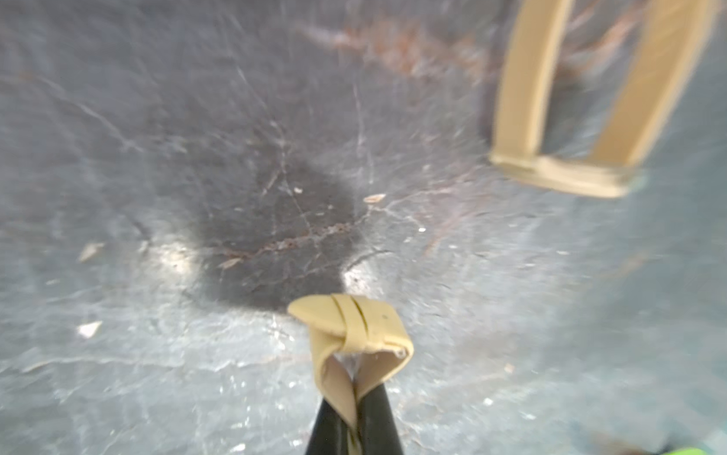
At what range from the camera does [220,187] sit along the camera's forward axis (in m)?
0.100

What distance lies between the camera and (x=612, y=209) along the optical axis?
0.147 m

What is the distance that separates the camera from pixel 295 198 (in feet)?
0.346

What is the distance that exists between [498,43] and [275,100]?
79mm

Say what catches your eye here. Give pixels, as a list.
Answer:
- doubled strap (359,328)

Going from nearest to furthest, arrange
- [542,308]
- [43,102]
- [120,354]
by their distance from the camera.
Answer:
[43,102]
[120,354]
[542,308]

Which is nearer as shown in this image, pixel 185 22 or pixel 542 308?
pixel 185 22

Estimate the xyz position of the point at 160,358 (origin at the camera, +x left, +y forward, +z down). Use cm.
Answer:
(8.3, 11.7, 5.0)

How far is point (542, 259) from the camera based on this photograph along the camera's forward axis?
0.482ft

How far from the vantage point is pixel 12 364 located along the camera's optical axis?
105mm

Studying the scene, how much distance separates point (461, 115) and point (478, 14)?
30 mm

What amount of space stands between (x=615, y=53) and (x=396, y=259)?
0.115 metres

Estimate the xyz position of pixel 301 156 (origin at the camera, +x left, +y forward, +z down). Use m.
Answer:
(0.022, 0.101, -0.023)

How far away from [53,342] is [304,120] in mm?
121

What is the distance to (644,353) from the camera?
0.198 m

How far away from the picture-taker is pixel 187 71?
89mm

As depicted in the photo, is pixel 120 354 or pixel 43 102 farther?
pixel 120 354

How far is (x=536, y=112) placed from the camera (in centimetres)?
9.5
